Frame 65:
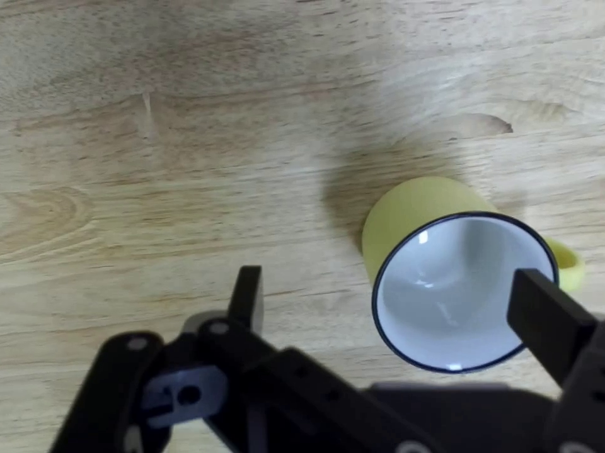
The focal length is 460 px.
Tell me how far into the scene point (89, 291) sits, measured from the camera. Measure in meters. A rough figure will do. ~0.33 meters.
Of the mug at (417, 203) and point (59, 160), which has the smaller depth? The mug at (417, 203).
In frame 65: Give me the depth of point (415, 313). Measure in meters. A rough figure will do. ~0.29 meters.
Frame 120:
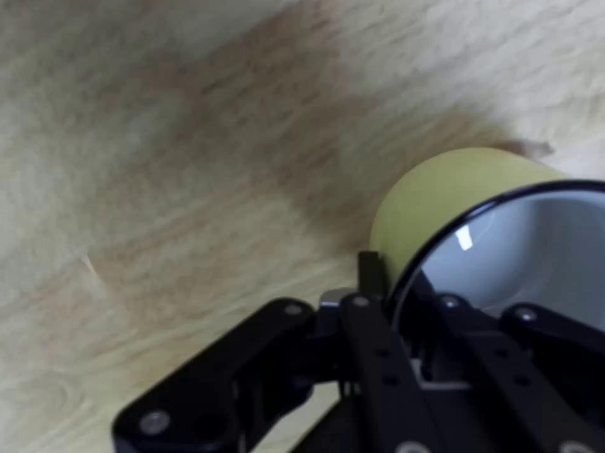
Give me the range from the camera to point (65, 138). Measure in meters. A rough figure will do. ~0.22 meters.
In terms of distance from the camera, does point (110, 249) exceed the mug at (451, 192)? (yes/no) Yes.
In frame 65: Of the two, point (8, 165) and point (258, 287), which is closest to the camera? Point (258, 287).
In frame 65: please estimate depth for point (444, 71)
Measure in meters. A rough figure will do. ~0.28 meters.
